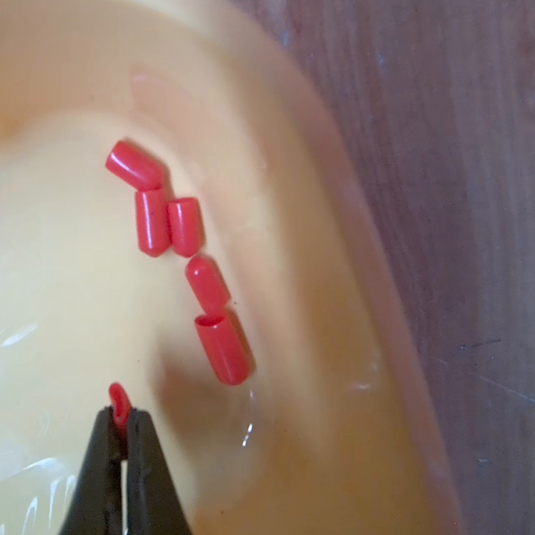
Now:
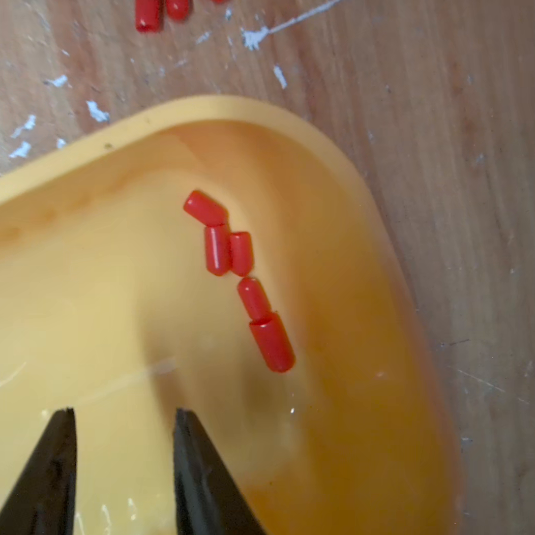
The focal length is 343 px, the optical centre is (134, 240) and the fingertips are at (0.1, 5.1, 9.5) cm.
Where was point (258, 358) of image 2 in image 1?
[207, 364]
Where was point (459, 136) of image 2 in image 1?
[513, 60]
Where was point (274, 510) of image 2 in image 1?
out of view
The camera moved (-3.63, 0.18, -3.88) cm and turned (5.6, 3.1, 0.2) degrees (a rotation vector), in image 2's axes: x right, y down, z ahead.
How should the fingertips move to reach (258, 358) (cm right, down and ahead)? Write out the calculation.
Match in image 1: (207, 364)
Lens distortion: small
With the camera's turn undone = (207, 364) rotated by (-5.6, -3.1, -0.2) degrees = (191, 402)
Disparity in x = 191 - 258 = -67 px
Pixels from centre = 191 - 134 = 57 px
Depth = (focal length * move right - pixels from centre * move ahead) / disparity = (343 * (-3.63) - 57 * (-3.88)) / (-67) = (-1245.09 - (-221.16)) / (-67) = -1023.93 / (-67) = 15.3 cm
Right of the camera ≈ 5.6 cm
Down from the camera ≈ 4.9 cm
From the fingertips = (right, down, depth) - fingertips = (5.6, 4.9, 15.3) - (0.1, 5.1, 9.5) = (5.5, -0.2, 5.8) cm
Between the fingers? no
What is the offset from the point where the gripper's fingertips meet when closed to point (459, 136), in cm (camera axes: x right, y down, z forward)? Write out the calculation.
Match in image 1: (513, 60)
Lens distortion: small
With the camera's turn undone = (513, 60) rotated by (-5.6, -3.1, -0.2) degrees = (459, 108)
Disparity in y = 108 - 136 = -28 px
Pixels from centre = 108 - 240 = -132 px
Depth = (focal length * move down - pixels from centre * move ahead) / disparity = (343 * 0.18 - (-132) * (-3.88)) / (-28) = (61.74 - 512.16) / (-28) = -450.42 / (-28) = 16.1 cm
Right of the camera ≈ 15.3 cm
Down from the camera ≈ -4.6 cm
From the fingertips = (right, down, depth) - fingertips = (15.3, -4.6, 16.1) - (0.1, 5.1, 9.5) = (15.2, -9.7, 6.6) cm
Between the fingers? no
